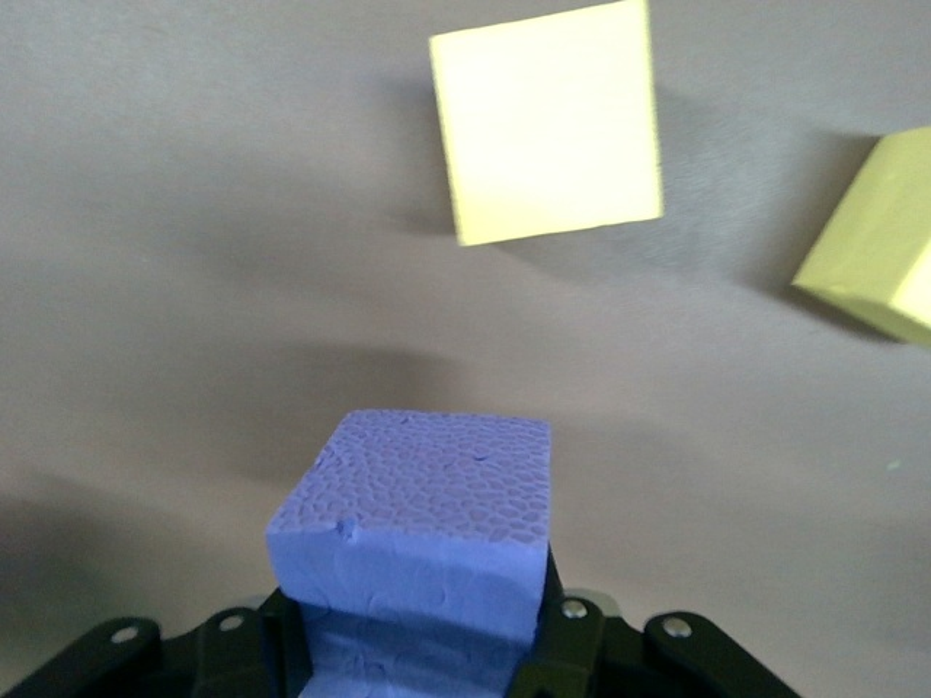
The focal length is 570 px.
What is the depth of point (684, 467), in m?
0.249
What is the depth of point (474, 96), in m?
0.161
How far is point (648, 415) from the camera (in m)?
0.244
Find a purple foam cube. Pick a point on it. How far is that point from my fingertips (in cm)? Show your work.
Where the fingertips would meet: pixel (431, 556), depth ≈ 16.4 cm
Purple foam cube: pixel (415, 524), depth ≈ 10.9 cm
Ahead = object depth − fingertip depth = 10.9 − 16.4 = -5.5 cm
Right of the fingertips ≈ 0.0 cm
Down from the fingertips ≈ -2.6 cm
Total distance = √(ahead² + right² + down²) = √((-5.5)² + 0.0² + (-2.6)²) = 6.1 cm
